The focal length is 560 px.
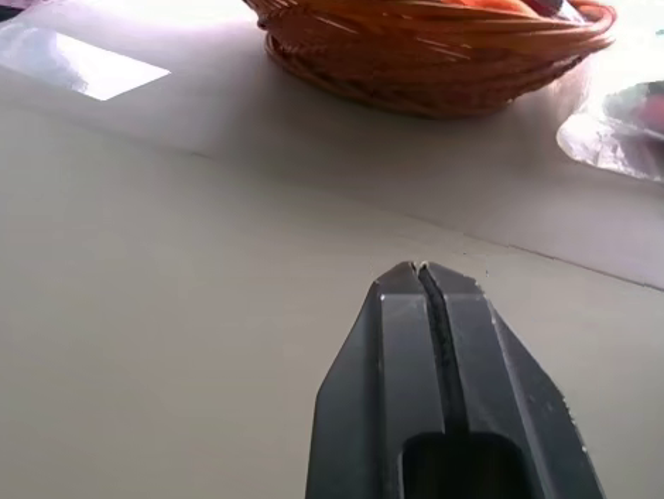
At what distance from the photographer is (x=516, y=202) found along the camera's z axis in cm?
29.5

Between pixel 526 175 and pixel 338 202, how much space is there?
125 millimetres

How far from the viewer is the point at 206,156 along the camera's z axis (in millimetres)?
287

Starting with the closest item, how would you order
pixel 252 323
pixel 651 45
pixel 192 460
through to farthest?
pixel 192 460 → pixel 252 323 → pixel 651 45

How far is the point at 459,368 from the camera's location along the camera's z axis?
0.07m

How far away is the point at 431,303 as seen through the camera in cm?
7.5

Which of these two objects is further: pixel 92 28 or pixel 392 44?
pixel 92 28

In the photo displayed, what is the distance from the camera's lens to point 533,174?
0.33m

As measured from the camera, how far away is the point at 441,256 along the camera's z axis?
24.7 centimetres

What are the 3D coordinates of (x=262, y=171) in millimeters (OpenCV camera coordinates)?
(-35, -39, 282)

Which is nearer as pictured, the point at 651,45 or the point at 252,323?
the point at 252,323

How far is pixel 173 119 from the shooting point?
31.2 centimetres

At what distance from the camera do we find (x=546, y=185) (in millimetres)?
316

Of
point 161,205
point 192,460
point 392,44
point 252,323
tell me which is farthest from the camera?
point 392,44

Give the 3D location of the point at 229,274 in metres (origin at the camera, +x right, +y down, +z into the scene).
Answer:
(-0.039, 0.010, 0.217)

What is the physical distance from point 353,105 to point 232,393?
24.1 centimetres

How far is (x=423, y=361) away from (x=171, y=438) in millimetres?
116

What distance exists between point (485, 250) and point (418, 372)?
0.20 m

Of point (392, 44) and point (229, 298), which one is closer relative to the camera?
point (229, 298)

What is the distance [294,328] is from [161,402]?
0.170 ft

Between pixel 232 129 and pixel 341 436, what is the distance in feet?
0.89

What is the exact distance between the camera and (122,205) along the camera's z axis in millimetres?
243

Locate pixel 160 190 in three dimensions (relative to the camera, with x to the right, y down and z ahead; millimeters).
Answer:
(-77, -27, 257)
